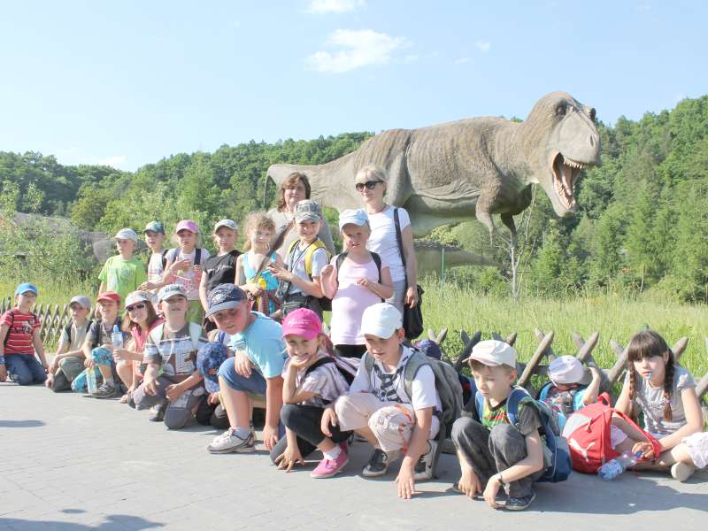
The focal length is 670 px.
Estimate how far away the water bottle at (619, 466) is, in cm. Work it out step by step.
Opposite edges: (603, 479), (639, 454)
Actual span ≈ 23.9 cm
Span in pixels = sqrt((639 - 603)^2 + (479 - 454)^2) = 44 px
Distance from the camera = focal length * actual span / span in pixels = 670 * 23.9 / 44 = 363.9 cm
